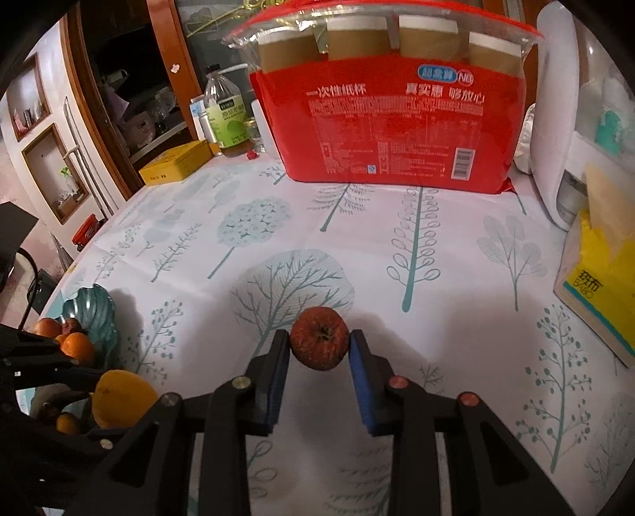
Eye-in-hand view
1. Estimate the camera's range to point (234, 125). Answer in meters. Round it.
0.37 meters
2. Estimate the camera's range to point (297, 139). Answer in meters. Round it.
0.23 meters
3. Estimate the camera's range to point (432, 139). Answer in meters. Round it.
0.19 meters
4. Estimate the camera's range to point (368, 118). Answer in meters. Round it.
0.19 meters
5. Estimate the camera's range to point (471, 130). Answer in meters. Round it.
0.17 meters
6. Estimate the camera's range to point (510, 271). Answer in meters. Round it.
0.16 meters
